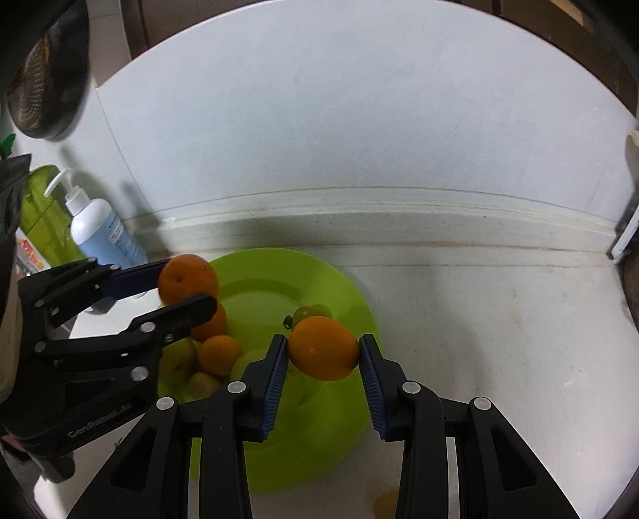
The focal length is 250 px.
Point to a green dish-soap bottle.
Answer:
[44,216]

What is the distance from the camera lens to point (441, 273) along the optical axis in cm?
22.9

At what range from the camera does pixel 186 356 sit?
0.16 m

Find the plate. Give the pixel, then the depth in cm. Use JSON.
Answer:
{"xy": [280, 272], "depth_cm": 23.1}

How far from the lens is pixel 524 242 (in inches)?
8.97

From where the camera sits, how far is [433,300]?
21.1cm

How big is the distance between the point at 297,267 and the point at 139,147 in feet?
0.72

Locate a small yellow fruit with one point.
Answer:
(385, 501)

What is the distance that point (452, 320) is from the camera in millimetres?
196

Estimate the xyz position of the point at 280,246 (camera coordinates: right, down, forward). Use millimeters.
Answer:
(-47, -31, 274)

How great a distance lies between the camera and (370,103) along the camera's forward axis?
0.16 metres

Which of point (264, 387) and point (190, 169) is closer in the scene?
point (264, 387)

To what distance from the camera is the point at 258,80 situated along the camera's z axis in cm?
14.5

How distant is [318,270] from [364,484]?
0.18m

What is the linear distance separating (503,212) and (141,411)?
32.4 centimetres

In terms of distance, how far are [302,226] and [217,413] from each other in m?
0.21

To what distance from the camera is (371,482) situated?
0.409 feet

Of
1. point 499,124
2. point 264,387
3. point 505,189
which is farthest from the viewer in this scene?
point 505,189

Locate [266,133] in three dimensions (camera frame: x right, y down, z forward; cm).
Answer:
(-4.9, -12.2, 18.4)

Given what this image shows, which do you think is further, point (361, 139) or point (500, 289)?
point (500, 289)

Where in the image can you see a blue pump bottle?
[104,236]
